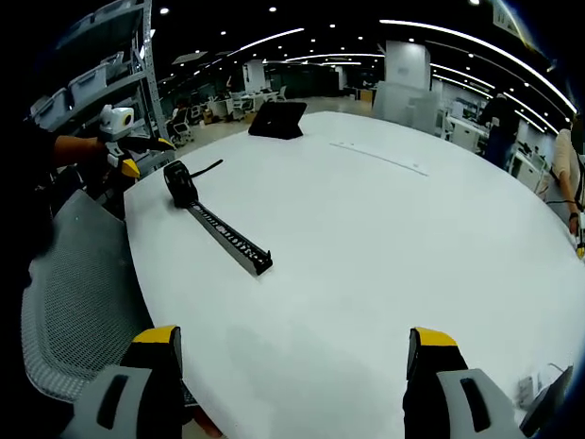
Depth of the blade near [232, 241] from the viewer?
[A] 7 inches
[B] 11 inches
Answer: [B] 11 inches
Depth ordering question: the spot at [397, 121] in front of the spot at [417, 332] relative to the camera?
[A] No
[B] Yes
Answer: [A] No
Range to the spot at [370, 75]?
[A] 162 inches
[B] 78 inches
Answer: [A] 162 inches
What's the camera depth reading for the spot at [259, 235]?
[A] 11 inches
[B] 19 inches
Answer: [A] 11 inches
How much is the distance from the spot at [397, 121] to the blade near [232, 241]?
[A] 111 inches
[B] 240 inches
[C] 52 inches
Answer: [C] 52 inches
depth of the spot at [436, 189]
[A] 6 inches
[B] 14 inches
Answer: [B] 14 inches
